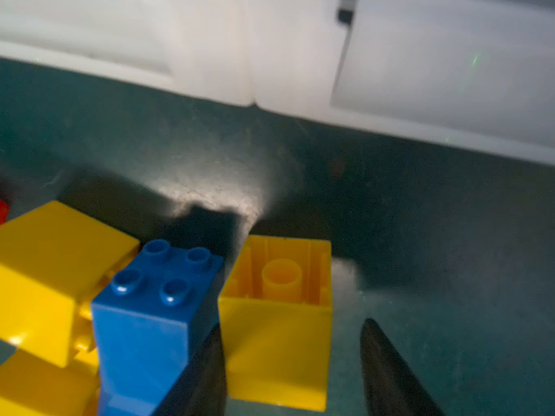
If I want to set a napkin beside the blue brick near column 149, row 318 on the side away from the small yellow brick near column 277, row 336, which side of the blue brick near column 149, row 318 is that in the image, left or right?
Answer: left
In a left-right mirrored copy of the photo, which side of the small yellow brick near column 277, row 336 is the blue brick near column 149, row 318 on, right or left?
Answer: right
